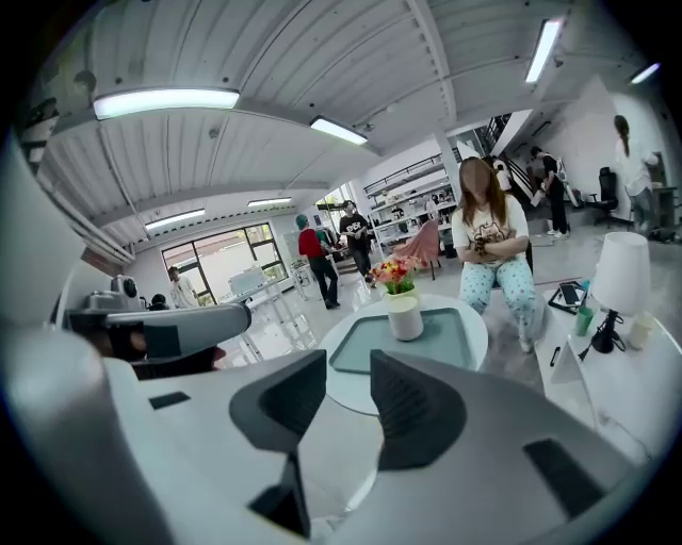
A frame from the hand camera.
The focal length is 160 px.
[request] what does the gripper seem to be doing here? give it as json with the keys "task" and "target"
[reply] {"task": "reaching toward a table, maybe to pick something up", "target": "unclear, possibly the pale container on the tray"}
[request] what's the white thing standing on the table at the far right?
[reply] a table lamp
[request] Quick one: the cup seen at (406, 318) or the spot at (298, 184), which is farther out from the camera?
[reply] Farther: the spot at (298, 184)
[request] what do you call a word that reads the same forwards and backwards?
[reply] a palindrome
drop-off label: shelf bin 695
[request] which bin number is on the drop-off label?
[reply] bin 695
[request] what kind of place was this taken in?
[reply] a big open indoor workspace
